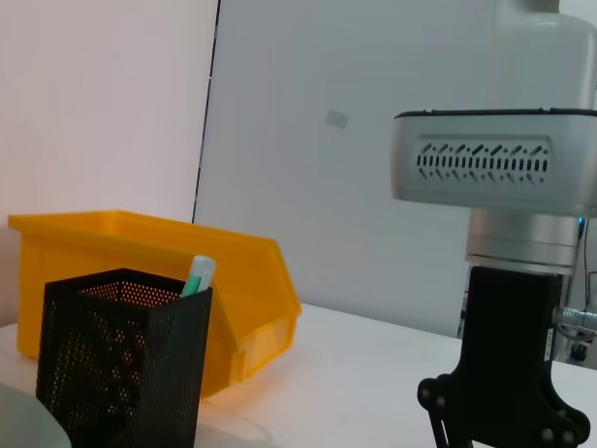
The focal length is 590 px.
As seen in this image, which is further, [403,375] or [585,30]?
[403,375]

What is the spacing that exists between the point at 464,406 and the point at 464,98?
1.760 ft

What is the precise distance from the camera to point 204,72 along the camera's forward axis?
84.7cm

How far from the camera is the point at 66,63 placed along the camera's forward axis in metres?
0.606

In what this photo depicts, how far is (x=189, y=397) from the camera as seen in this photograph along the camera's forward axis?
370 millimetres

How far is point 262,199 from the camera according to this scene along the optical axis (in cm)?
85.4

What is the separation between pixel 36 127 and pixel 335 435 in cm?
40.8

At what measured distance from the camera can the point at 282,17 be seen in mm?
826

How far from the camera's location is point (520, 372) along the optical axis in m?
0.291

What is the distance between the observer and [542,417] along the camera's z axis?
288mm

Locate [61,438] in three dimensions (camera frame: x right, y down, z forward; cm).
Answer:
(-11.2, 10.1, 28.0)

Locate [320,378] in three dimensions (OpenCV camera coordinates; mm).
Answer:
(20, 144, 550)

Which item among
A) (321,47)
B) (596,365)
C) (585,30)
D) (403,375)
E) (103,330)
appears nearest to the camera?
(585,30)

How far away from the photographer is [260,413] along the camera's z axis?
46.0cm

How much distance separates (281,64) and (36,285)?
482mm

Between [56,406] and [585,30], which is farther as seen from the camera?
[56,406]

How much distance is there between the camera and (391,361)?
0.631 metres

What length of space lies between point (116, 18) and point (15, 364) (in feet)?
1.274

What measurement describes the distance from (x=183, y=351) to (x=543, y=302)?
20.2 cm

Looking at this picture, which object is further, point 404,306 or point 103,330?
point 404,306

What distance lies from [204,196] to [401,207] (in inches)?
11.50

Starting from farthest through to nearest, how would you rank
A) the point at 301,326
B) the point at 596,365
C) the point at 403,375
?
the point at 596,365
the point at 301,326
the point at 403,375

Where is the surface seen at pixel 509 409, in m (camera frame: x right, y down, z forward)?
(0.104, 0.092, 0.295)
